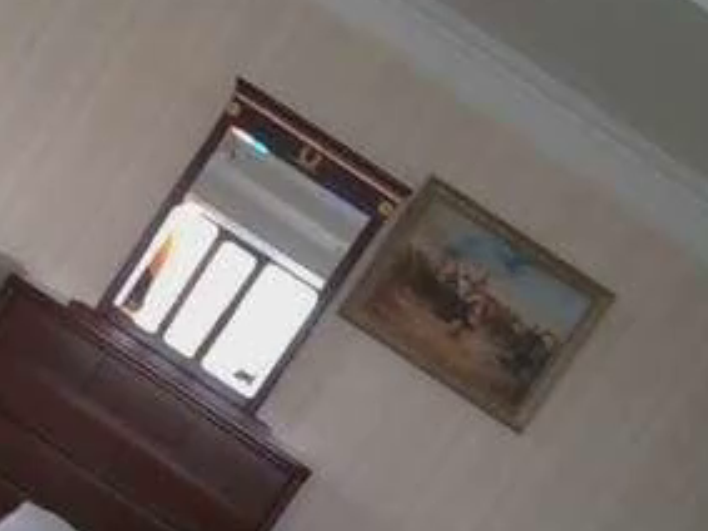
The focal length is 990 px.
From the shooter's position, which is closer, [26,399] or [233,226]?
[26,399]

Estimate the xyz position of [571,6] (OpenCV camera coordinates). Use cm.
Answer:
(63.4, -76.4, 324.4)

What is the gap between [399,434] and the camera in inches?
143.74

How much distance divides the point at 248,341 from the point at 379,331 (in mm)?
474

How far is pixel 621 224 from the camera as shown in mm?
3814

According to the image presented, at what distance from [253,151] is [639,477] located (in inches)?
72.04

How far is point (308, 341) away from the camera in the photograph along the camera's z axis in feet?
11.915

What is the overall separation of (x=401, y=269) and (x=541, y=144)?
2.204ft

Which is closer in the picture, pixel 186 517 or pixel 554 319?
pixel 186 517

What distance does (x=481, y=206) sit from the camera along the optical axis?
12.303 ft

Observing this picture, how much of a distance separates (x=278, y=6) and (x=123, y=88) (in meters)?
0.634

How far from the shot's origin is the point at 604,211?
3.810 m

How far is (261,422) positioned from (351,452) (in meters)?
0.350

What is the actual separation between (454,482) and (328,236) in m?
1.005

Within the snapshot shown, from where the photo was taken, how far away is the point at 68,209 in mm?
3560

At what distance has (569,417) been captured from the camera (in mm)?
3732

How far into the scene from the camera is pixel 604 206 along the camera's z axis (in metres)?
3.811

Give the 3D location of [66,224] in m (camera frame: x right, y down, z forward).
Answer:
(-1.049, -0.157, 3.554)

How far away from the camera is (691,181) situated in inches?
149.60

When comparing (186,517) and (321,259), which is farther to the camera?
(321,259)

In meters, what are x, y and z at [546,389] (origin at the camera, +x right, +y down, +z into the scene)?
(0.688, 0.458, 3.727)
